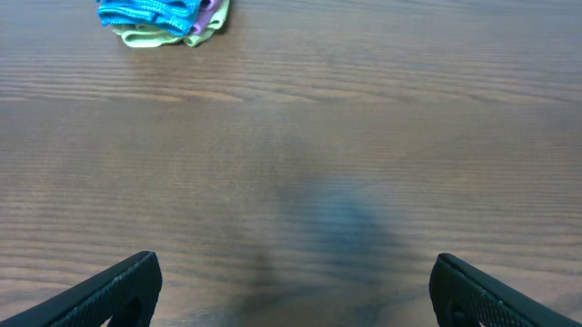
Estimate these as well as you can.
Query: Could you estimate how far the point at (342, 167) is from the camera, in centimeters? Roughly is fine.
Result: Around 25 centimeters.
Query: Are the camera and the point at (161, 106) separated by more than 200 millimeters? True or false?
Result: True.
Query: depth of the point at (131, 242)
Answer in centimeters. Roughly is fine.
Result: Around 21 centimeters.
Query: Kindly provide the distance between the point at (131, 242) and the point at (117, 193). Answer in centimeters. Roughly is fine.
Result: Around 5 centimeters.
